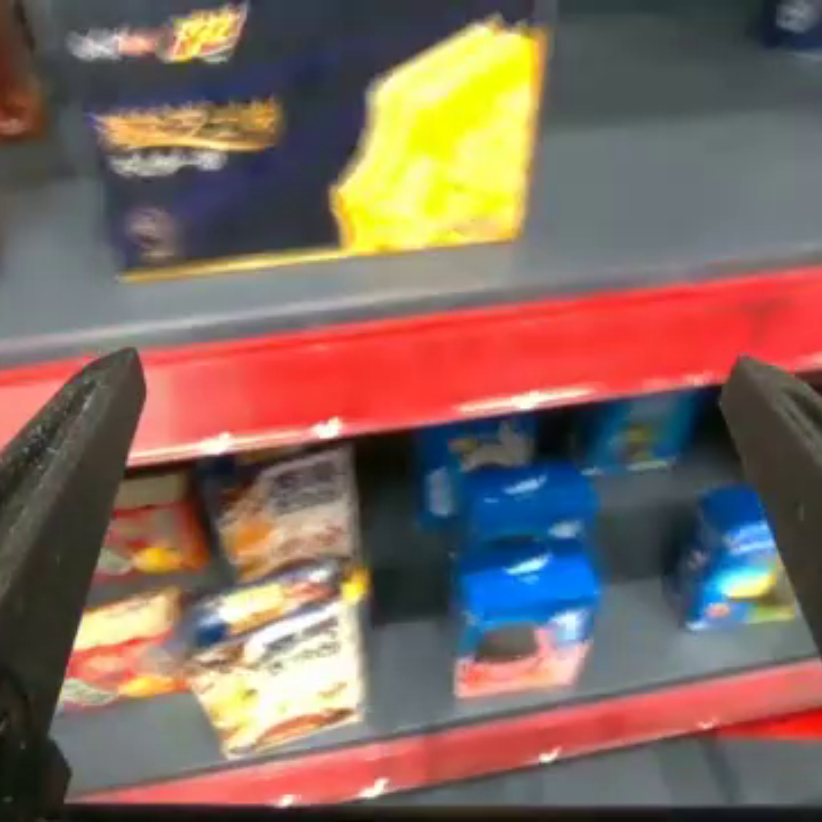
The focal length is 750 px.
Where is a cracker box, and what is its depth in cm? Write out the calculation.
Location: (311, 126)
Edge pixels: (94, 139), (533, 139)
Size in pixels = 533 − 94 = 439 px
Real size ≈ 15.5 cm
Distance from the camera = focal length × real size ÷ size in pixels = 750 × 15.5 ÷ 439 = 26.5 cm
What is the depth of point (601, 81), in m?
0.42
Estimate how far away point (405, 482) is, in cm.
73.8
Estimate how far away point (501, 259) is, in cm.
29.7
